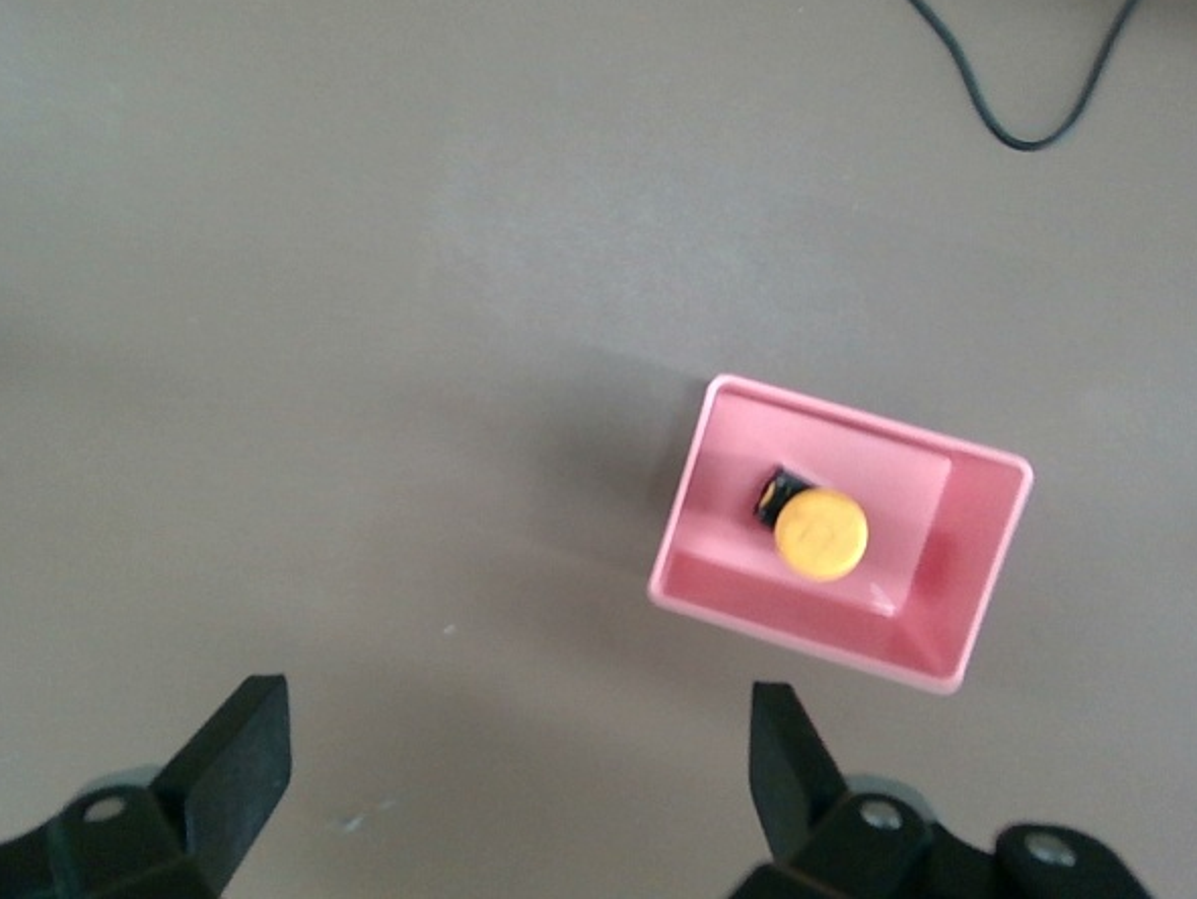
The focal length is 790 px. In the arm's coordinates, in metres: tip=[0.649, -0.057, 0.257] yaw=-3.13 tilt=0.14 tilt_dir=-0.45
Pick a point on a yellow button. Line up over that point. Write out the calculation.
Yellow button: at (820, 532)
Going straight down, the gripper lands at: (614, 497)
Offset right in the image ≈ 0.093 m
Offset up in the image ≈ -0.001 m
Image right, in the arm's axes = (cos(yaw), sin(yaw)) = (cos(-3.13), sin(-3.13)) = (-1.000, -0.012)
Image up, in the arm's axes = (-sin(yaw), cos(yaw)) = (0.012, -1.000)
Move = offset right × image right + offset up × image up = 0.093 × (-1.000, -0.012) + (-0.001) × (0.012, -1.000) = (-0.093, 0.000) m
Target = tip + move = (0.649, -0.057) + (-0.093, 0.000) = (0.556, -0.057) m
Distance to move = √((-0.093)² + 0.000²) = 0.093 m
Lined up before moving (within 0.02 m)? 0.093 ≥ 0.02, so no
